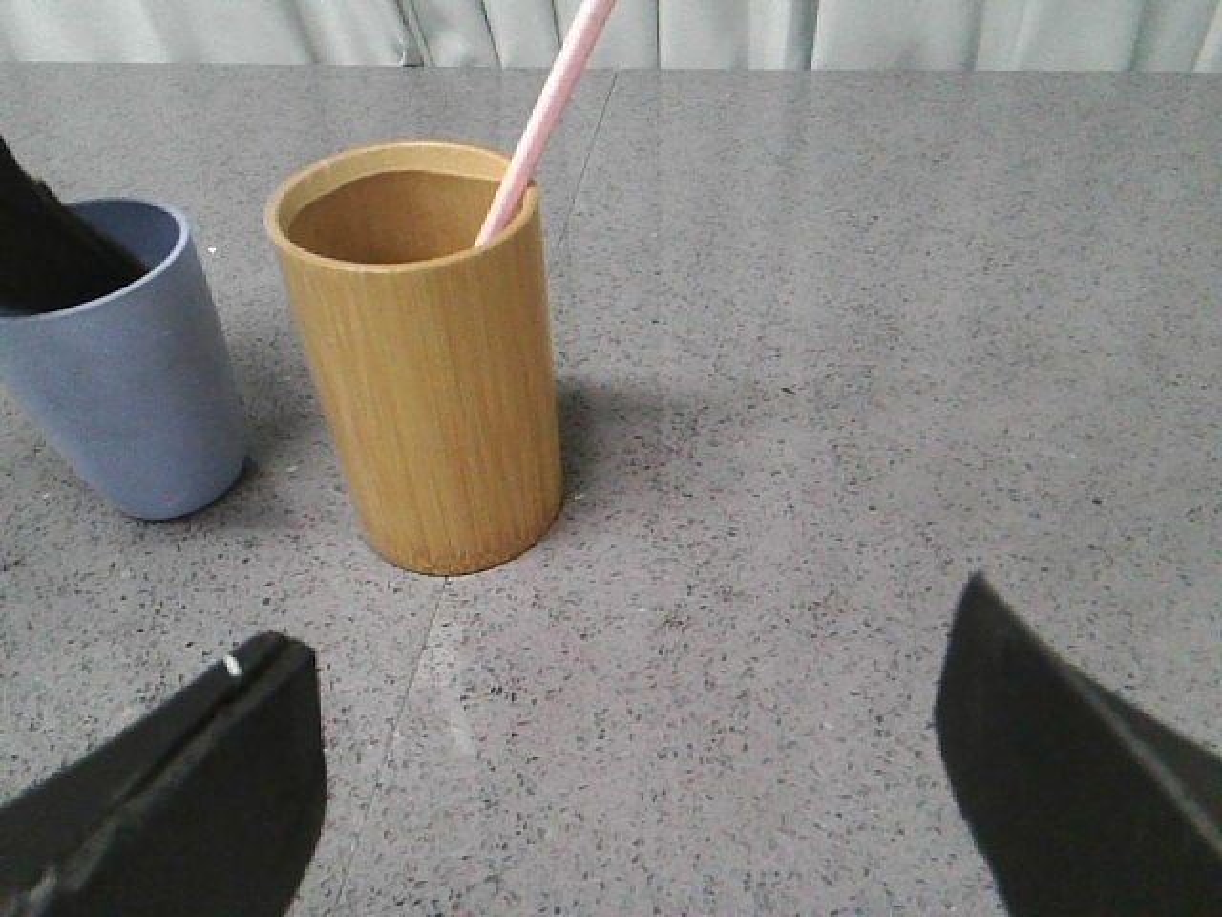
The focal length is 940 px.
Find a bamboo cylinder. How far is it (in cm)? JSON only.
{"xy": [426, 329], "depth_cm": 27.3}
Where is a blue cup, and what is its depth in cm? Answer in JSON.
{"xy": [121, 377], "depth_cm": 31.5}
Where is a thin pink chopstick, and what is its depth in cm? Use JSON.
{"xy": [569, 75], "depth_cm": 27.6}
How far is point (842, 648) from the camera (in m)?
0.314
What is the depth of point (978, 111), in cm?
61.3
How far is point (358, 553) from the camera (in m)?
0.354
